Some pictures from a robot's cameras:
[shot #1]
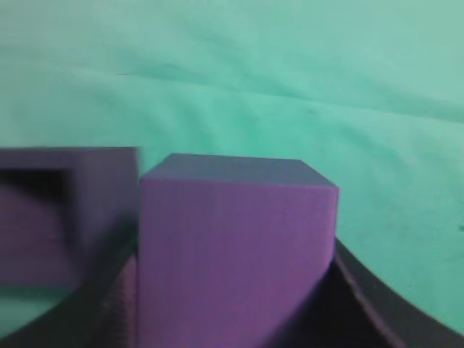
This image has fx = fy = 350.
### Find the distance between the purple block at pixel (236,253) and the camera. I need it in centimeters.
9.5

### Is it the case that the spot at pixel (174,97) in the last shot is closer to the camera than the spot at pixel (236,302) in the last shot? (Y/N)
N

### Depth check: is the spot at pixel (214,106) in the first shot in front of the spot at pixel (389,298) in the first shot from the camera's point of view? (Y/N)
N

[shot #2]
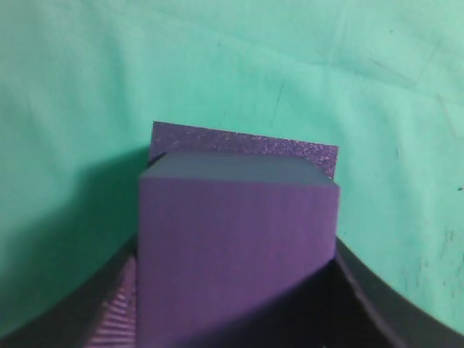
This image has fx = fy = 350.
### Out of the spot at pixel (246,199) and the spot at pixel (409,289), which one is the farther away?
spot at pixel (409,289)

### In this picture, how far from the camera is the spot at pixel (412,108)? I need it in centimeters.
21.9

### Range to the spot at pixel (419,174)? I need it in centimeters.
22.1

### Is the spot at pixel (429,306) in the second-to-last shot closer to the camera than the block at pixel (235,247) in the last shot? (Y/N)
N

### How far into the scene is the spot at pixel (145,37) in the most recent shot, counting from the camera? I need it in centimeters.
22.8

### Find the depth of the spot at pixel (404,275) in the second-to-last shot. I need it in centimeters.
25.1

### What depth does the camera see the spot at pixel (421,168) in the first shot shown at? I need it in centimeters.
24.3

